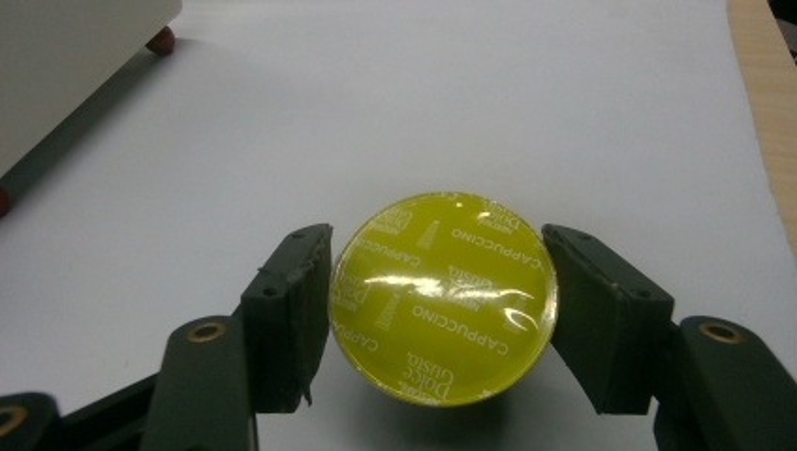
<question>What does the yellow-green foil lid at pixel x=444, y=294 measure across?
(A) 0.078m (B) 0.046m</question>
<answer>B</answer>
